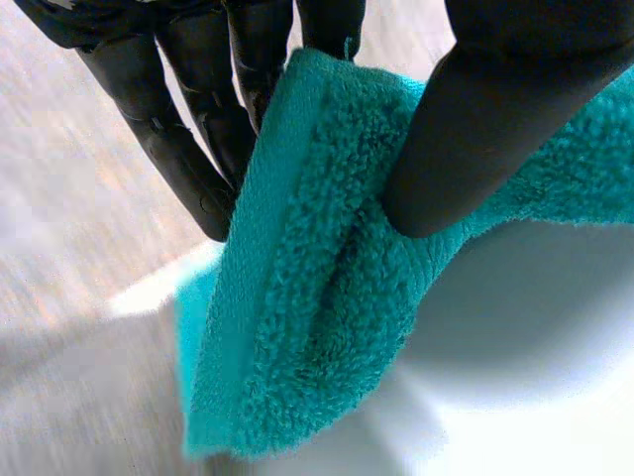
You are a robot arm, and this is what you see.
Q: Depth of the spot at pixel (149, 438) from the viewer?
A: 18 cm
Q: Is the spot at pixel (132, 248) less than 100 cm from the camera?
A: yep
Q: Estimate how far from the lens the spot at pixel (369, 44) is.
A: 60 cm
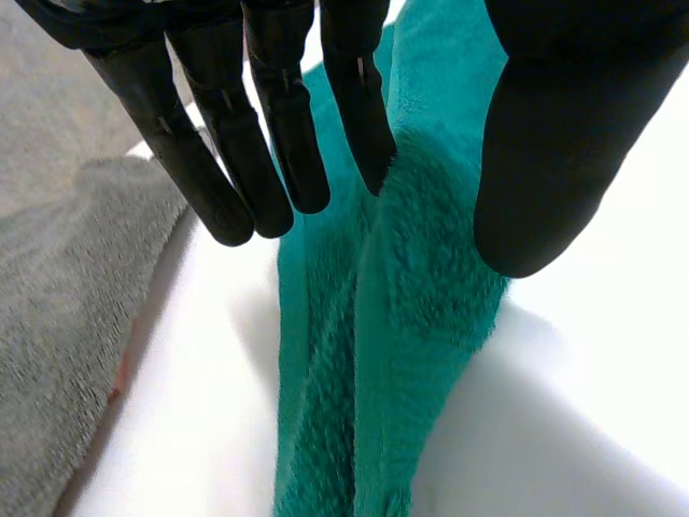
Q: Depth of the spot at pixel (179, 200) from the viewer?
A: 26 cm
Q: Is the spot at pixel (169, 281) less than 10 cm from the camera?
A: nope
Q: Estimate how far from the lens the spot at pixel (106, 459) is.
A: 17 cm
